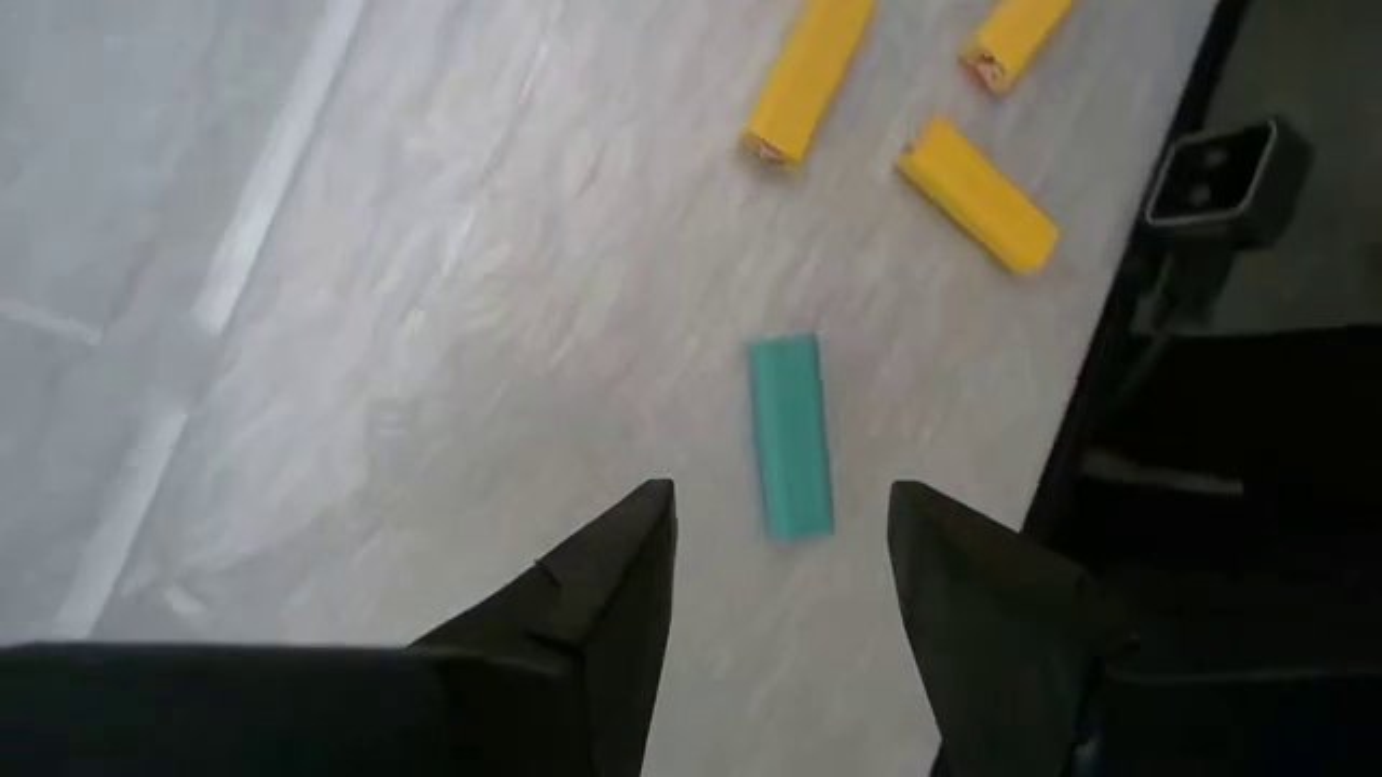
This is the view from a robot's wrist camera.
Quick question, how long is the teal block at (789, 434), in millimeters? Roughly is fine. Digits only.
75

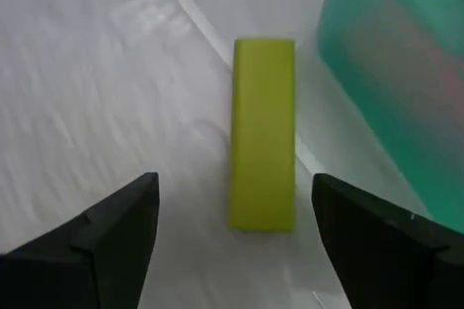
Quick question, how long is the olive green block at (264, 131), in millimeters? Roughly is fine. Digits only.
76

